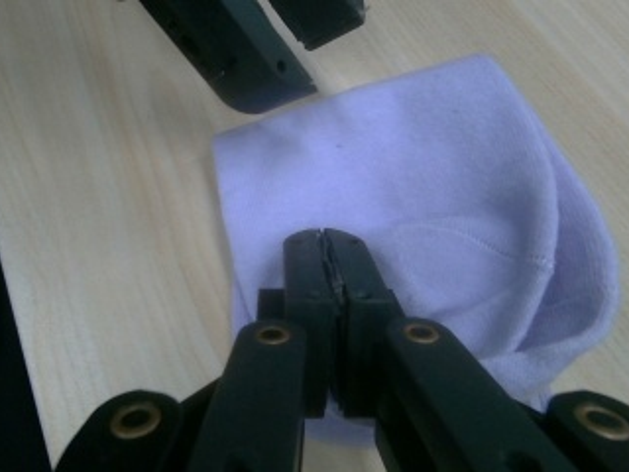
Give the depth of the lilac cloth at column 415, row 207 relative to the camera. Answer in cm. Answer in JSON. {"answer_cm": 9.9}
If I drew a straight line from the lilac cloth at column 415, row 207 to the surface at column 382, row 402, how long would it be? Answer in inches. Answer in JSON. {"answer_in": 1.8}
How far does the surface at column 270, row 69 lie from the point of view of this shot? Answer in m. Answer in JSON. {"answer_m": 0.094}
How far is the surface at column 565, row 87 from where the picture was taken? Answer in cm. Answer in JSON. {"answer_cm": 14.5}
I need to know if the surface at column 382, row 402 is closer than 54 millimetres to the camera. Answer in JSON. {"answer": false}
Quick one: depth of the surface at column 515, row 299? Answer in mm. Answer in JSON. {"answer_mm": 90}
